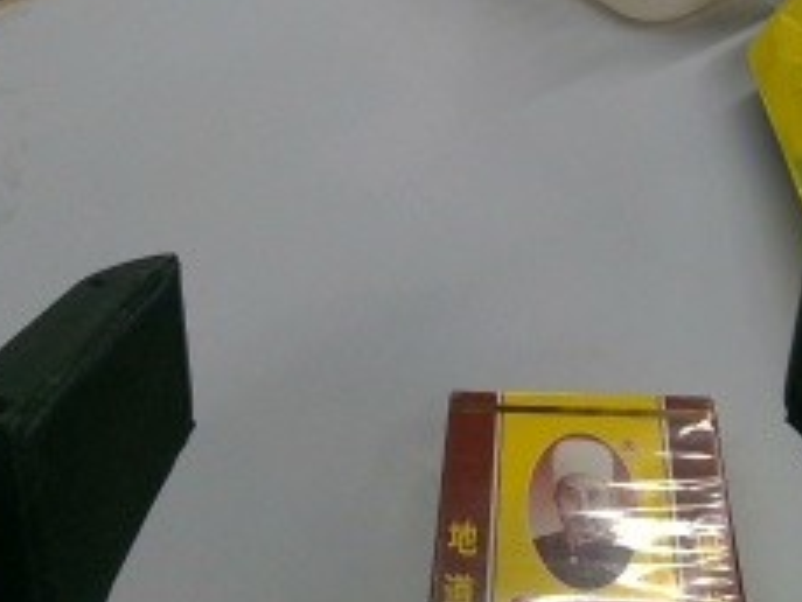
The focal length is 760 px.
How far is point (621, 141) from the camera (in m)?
0.265
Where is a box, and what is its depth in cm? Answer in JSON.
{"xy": [586, 558], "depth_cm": 14.7}
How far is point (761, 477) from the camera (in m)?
0.177
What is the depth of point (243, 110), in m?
0.307
